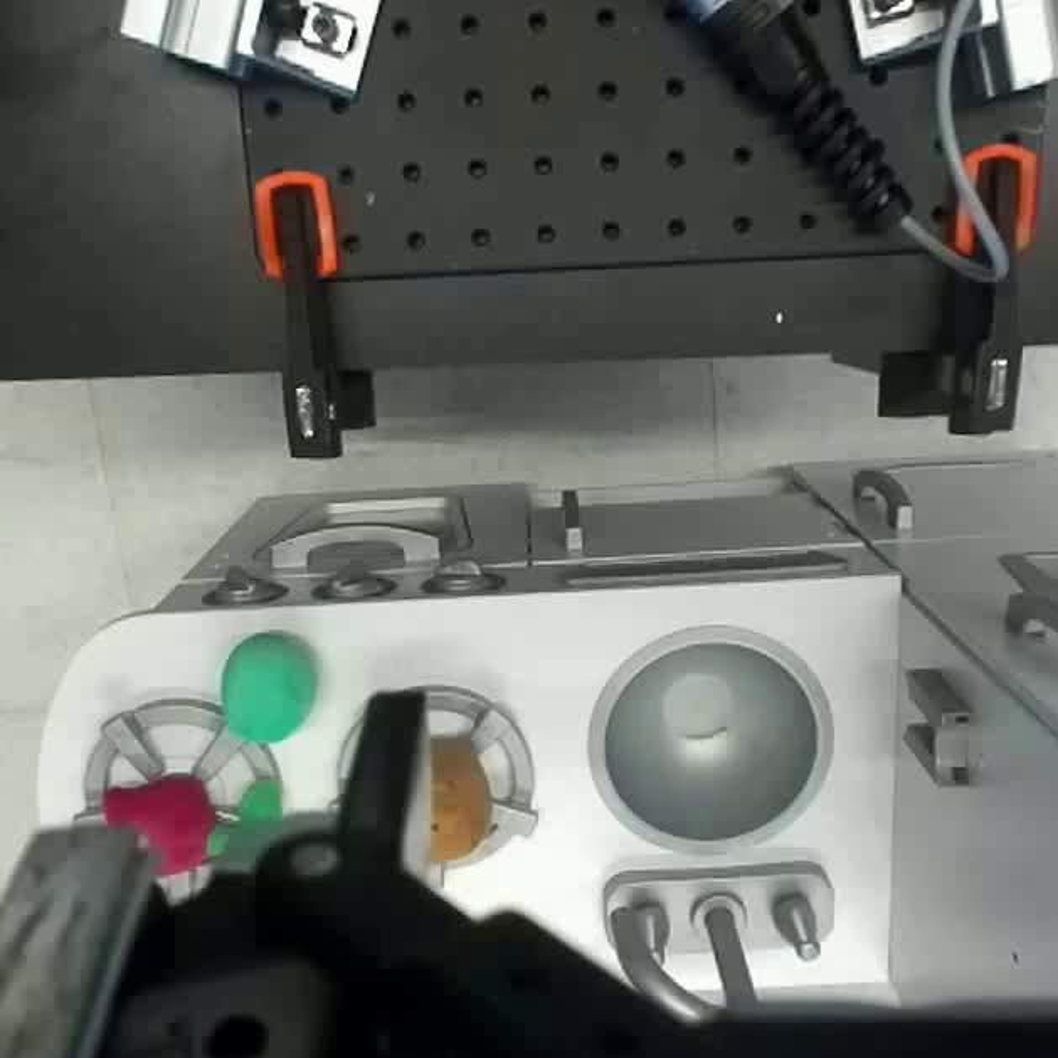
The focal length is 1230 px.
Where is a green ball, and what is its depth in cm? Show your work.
Location: (271, 675)
Edge pixels: (269, 633), (269, 742)
Span in pixels = 742 − 633 = 109 px
Physical span ≈ 6.9 cm
Distance = focal length × physical span ÷ span in pixels = 1230 × 6.9 ÷ 109 = 77.9 cm
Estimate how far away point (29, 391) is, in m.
1.23
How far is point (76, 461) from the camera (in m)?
1.25
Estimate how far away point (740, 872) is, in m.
0.85
